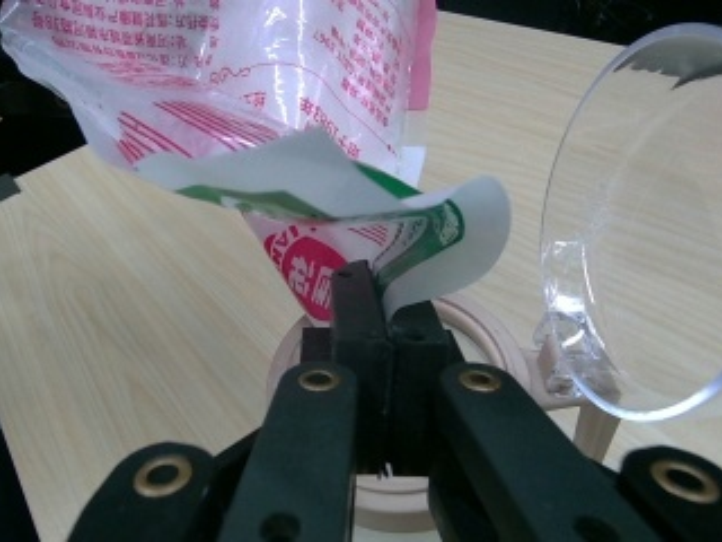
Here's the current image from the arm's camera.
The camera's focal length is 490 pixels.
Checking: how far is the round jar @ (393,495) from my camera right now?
I'd say 12.8 centimeters.

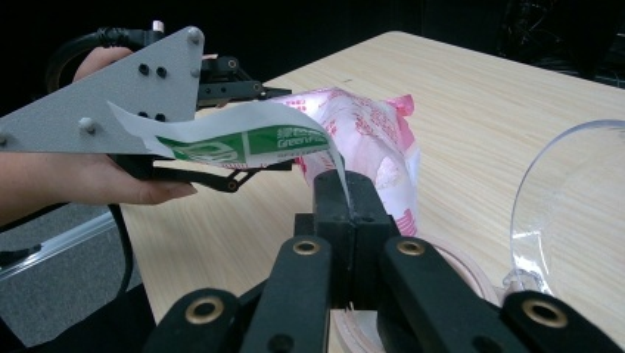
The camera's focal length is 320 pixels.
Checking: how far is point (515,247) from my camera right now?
I'd say 14.6 centimeters.

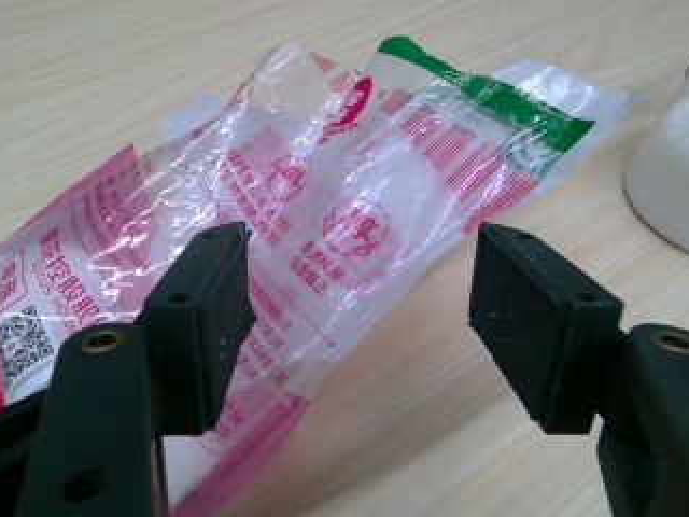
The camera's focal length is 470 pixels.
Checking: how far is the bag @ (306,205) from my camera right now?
I'd say 15.1 centimeters.

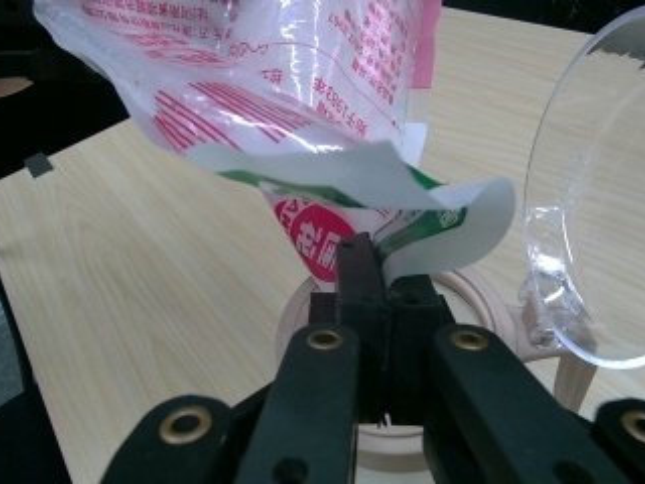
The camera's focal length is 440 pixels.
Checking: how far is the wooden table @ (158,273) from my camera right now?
I'd say 31.9 centimeters.

